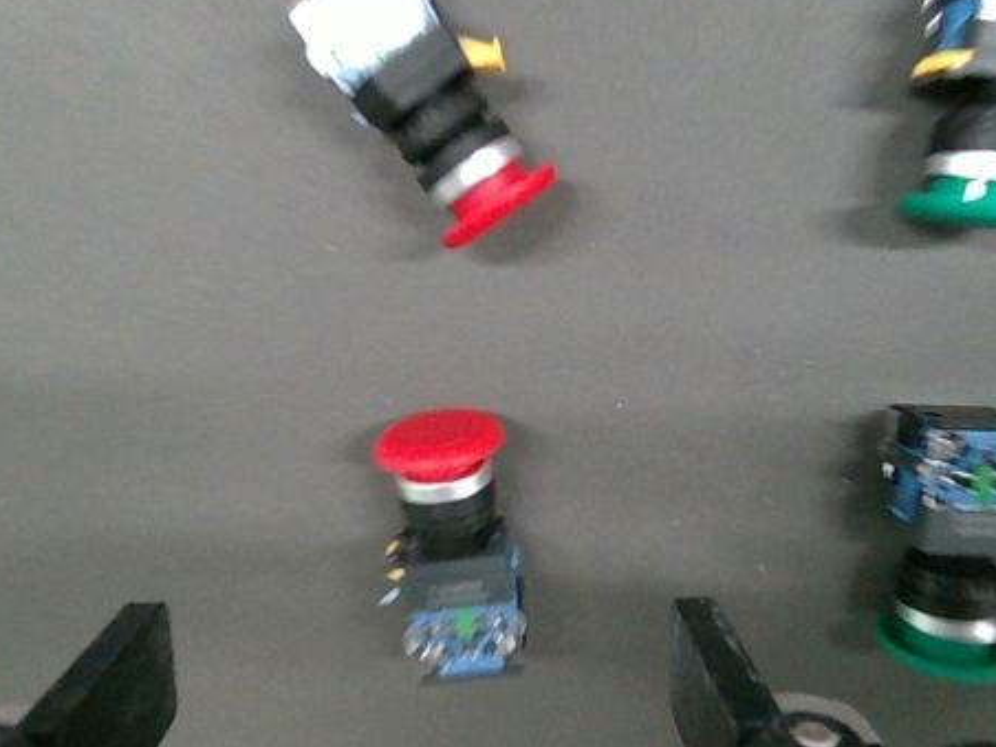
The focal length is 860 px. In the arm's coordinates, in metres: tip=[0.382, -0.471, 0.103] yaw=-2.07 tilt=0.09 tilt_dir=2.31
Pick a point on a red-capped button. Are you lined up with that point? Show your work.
Red-capped button: pixel (444, 444)
Where the gripper would land: (451, 497)
Gap right in the image ≈ -0.001 m
Gap up in the image ≈ 0.015 m
Image right, in the arm's axes = (cos(yaw), sin(yaw)) = (cos(-2.07), sin(-2.07)) = (-0.479, -0.878)
Image up, in the arm's axes = (-sin(yaw), cos(yaw)) = (0.878, -0.479)
Move = gap right × image right + gap up × image up = -0.001 × (-0.479, -0.878) + 0.015 × (0.878, -0.479) = (0.014, -0.006) m
New position = tip + move = (0.382, -0.471) + (0.014, -0.006) = (0.396, -0.477) m
Distance to move = √(0.014² + (-0.006)²) = 0.015 m
Lined up (within 0.02 m)? 0.015 < 0.02, so yes
